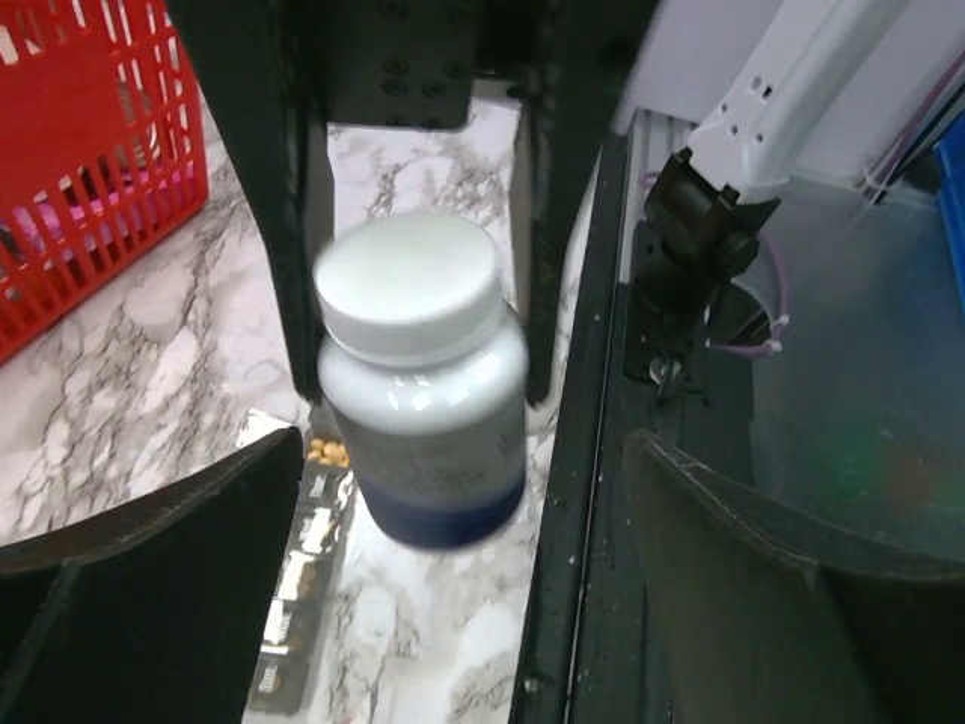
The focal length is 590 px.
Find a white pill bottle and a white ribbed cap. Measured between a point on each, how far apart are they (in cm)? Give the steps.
White pill bottle: pixel (424, 362), depth ≈ 11.5 cm
White ribbed cap: pixel (407, 285), depth ≈ 11.6 cm
Offset across the image ≈ 1.5 cm
Depth offset = 11.6 - 11.5 = 0.1 cm
Distance = sqrt(offset across the image^2 + depth offset^2) = sqrt(1.5^2 + 0.1^2) = 1.5 cm
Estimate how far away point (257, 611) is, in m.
0.121
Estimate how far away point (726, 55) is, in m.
0.648
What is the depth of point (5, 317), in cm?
39.4
